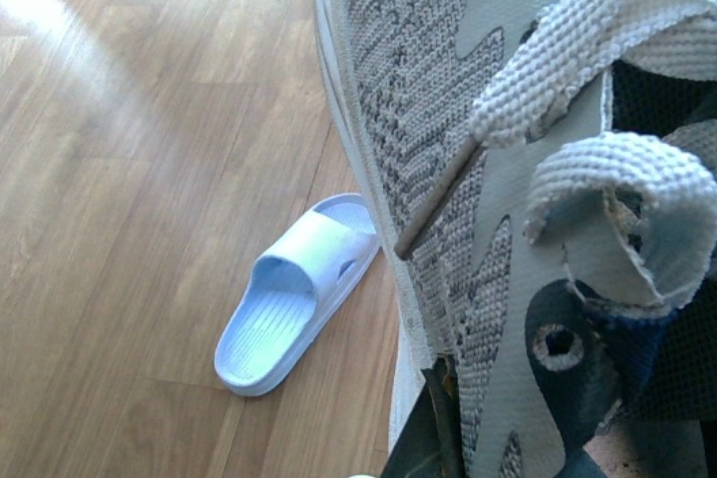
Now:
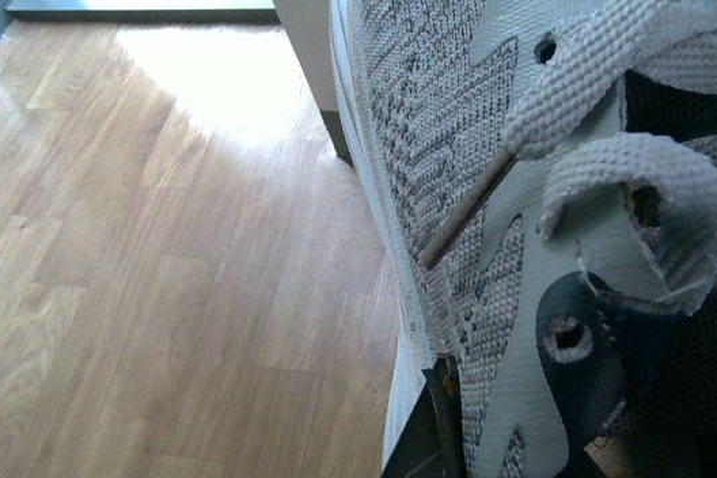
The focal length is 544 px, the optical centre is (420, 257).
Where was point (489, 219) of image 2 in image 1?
moved
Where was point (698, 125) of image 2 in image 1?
moved
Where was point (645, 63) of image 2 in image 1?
moved
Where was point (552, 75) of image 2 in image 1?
moved
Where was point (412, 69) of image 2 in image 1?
moved
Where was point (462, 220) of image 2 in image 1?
moved
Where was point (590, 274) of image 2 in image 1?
moved
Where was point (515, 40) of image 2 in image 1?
moved
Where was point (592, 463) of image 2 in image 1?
on the gripper
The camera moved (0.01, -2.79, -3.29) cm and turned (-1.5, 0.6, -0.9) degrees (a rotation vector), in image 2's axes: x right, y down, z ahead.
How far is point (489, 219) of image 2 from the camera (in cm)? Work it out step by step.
Match in image 1: it moved, so can't triangulate
Estimated depth ≈ 7.5 cm
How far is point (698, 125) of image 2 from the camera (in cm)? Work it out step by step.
Match in image 1: it moved, so can't triangulate
Estimated depth ≈ 9.1 cm
